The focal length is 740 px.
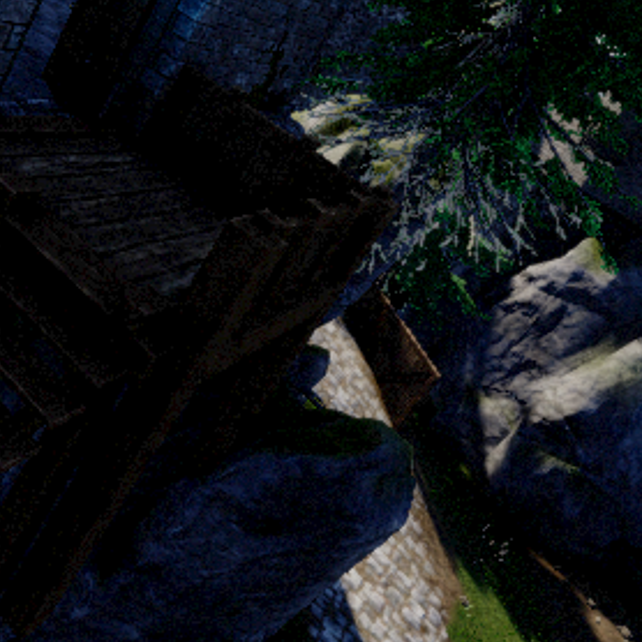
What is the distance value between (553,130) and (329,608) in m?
10.7

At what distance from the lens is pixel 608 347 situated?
2545 centimetres

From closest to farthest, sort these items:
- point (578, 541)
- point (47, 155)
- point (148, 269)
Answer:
point (148, 269) → point (47, 155) → point (578, 541)

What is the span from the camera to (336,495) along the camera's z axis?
9523 millimetres

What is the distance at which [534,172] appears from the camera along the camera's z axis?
8.51m

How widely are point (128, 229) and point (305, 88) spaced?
3450 cm

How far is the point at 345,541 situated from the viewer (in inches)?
392

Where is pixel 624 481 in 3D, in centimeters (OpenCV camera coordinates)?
(803, 402, 2427)

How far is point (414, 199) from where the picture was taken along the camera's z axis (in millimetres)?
14808

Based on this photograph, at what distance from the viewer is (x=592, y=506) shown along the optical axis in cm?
2432

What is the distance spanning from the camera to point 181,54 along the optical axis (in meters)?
7.86

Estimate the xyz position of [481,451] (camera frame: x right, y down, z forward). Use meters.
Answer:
(4.56, 3.62, 25.54)

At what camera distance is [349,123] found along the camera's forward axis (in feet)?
50.1

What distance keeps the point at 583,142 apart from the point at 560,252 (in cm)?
401

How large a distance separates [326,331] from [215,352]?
58.0 ft

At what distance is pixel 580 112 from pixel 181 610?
27.5 feet

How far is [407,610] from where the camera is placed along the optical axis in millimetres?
18101

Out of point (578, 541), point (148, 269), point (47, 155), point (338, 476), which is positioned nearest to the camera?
point (148, 269)

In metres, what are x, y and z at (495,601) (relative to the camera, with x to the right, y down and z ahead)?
(3.80, 6.30, 20.78)

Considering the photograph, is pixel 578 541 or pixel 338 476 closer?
pixel 338 476

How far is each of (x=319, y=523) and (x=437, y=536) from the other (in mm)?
11707
